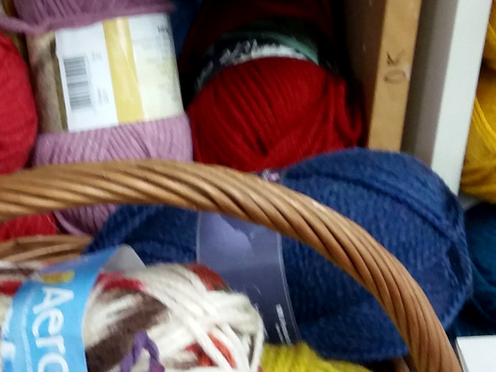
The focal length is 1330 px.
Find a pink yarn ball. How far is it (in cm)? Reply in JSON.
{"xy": [77, 7], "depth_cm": 71.7}
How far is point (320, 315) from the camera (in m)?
0.688
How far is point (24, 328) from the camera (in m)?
0.616
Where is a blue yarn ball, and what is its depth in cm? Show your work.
Position in the image: (313, 278)
Endpoints: (95, 239), (465, 251)
Span in pixels = sqrt((465 - 95)^2 + (251 - 239)^2) = 370 px
Physical span: about 19.0 cm
Distance = focal length * physical span / span in pixels = 1330 * 19.0 / 370 = 68.3 cm
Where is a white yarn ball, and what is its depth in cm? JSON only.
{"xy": [115, 312], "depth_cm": 62.2}
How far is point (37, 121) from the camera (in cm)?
74.1
